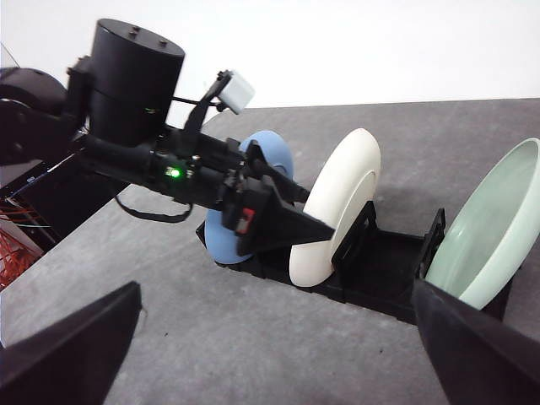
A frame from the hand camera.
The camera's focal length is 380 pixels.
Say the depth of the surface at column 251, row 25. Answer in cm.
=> 87.7 cm
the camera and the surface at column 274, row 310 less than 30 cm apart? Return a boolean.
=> false
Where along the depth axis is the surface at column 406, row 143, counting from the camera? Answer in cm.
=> 68.2 cm
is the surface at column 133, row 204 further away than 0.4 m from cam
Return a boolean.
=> true
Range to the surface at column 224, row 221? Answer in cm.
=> 33.2 cm
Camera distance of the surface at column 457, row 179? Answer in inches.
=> 22.4 in
